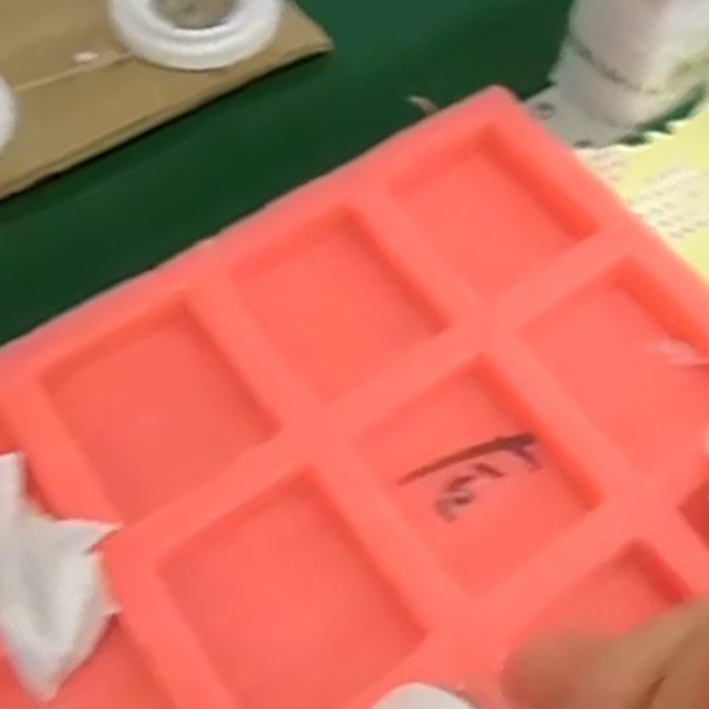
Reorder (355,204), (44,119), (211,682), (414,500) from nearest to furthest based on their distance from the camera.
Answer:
(211,682) < (414,500) < (355,204) < (44,119)

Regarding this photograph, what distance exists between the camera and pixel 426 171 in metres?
0.37

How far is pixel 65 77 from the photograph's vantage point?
1.402 feet

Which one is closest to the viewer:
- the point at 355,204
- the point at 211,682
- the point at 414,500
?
the point at 211,682

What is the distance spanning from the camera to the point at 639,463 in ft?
1.02

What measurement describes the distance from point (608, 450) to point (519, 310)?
0.06m

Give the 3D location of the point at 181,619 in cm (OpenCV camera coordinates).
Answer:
(-4.9, 7.6, 29.1)

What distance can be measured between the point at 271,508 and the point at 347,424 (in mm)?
36

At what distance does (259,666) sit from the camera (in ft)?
0.94

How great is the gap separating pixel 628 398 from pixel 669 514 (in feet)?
0.14

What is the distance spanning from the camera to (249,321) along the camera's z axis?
33.8 cm

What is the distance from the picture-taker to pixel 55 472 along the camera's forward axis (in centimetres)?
31.6

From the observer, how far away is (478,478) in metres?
0.32

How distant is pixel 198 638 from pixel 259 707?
0.03 m

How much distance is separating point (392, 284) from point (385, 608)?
11.4 cm

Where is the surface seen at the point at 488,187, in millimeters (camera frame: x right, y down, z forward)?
(50, -62, 366)

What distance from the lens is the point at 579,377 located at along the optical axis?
32.9cm

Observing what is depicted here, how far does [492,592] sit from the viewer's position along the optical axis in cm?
29.2

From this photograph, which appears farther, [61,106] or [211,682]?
[61,106]

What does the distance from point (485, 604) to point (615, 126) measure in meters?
0.23

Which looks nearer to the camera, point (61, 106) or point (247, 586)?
point (247, 586)

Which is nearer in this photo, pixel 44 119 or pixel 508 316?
pixel 508 316

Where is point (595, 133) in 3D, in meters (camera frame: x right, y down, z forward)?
(0.104, -0.096, 0.417)
